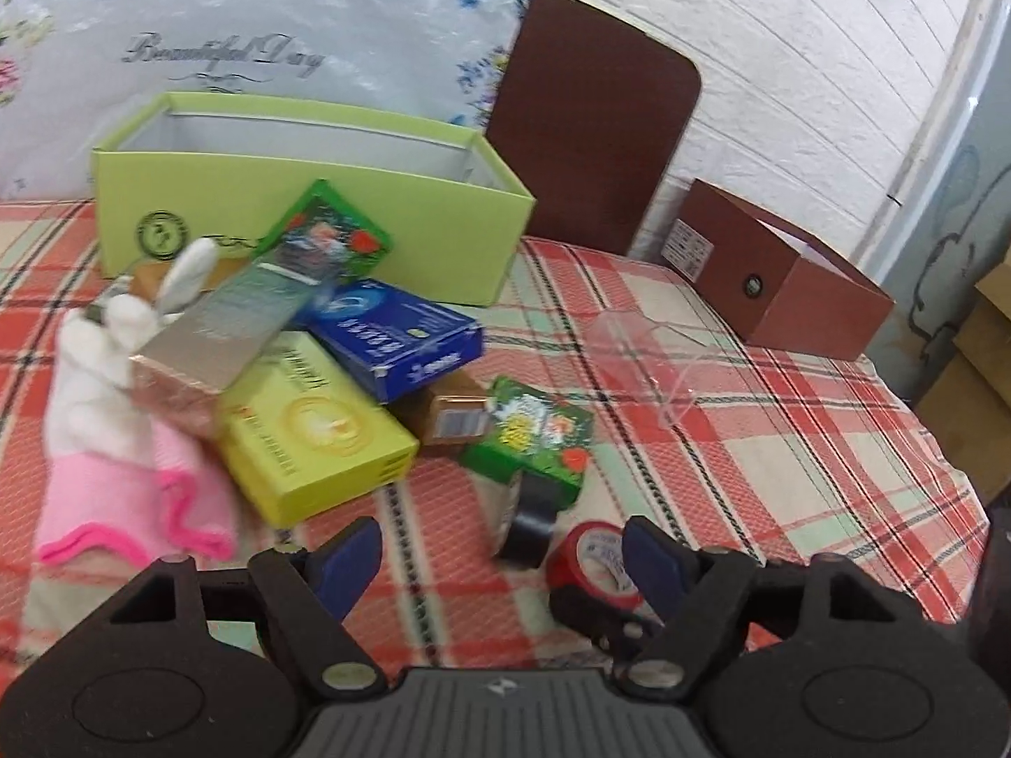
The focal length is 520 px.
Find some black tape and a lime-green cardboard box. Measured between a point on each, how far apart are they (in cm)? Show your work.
Black tape: pixel (526, 529), depth ≈ 21.1 cm
Lime-green cardboard box: pixel (203, 163), depth ≈ 23.0 cm
Gap across the image ≈ 25.3 cm
Depth gap = 23.0 - 21.1 = 1.9 cm
Distance = √(gap across the image² + depth gap²) = √(25.3² + 1.9²) = 25.4 cm
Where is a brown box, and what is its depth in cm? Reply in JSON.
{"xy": [782, 289], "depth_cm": 43.5}
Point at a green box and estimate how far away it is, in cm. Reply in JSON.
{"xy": [541, 434], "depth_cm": 26.7}
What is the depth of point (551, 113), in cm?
42.7
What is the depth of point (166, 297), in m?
0.203
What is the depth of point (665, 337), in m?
0.429
